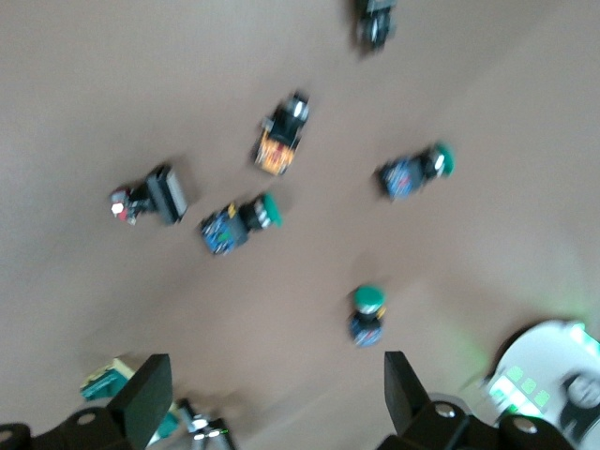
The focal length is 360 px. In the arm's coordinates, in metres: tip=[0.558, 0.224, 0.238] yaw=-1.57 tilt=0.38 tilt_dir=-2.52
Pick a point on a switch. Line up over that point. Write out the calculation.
Switch: pixel (106, 380)
Going straight down, the gripper lands at: (236, 192)
Error right in the image ≈ -0.161 m
Error up in the image ≈ -0.195 m
Image right, in the arm's axes = (cos(yaw), sin(yaw)) = (cos(-1.57), sin(-1.57)) = (0.001, -1.000)
Image up, in the arm's axes = (-sin(yaw), cos(yaw)) = (1.000, 0.001)
Move = error right · image right + error up · image up = -0.161 · (0.001, -1.000) + (-0.195) · (1.000, 0.001) = (-0.195, 0.161) m
Goal = tip + move = (0.558, 0.224) + (-0.195, 0.161) = (0.363, 0.385) m
Length of the move = √((-0.195)² + 0.161²) = 0.253 m
Lined up to begin with (within 0.02 m)? 0.253 ≥ 0.02, so no
